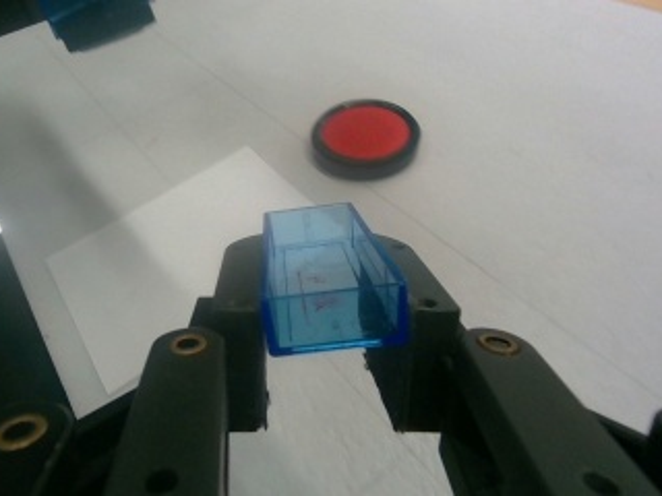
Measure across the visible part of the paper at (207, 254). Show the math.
Physical span ≈ 14.9 cm
Edges: (76, 328), (307, 198)
Span in pixels = √((307 − 76)² + (328 − 198)²) = 265 px
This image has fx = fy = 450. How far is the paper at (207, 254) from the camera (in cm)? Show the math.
Distance = focal length × physical span / span in pixels = 450 × 14.9 / 265 = 25.3 cm
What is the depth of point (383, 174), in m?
0.279
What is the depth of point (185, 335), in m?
0.074
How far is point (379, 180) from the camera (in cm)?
27.6
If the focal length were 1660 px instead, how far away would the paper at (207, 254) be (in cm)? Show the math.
Distance = focal length × physical span / span in pixels = 1660 × 14.9 / 265 = 93.3 cm
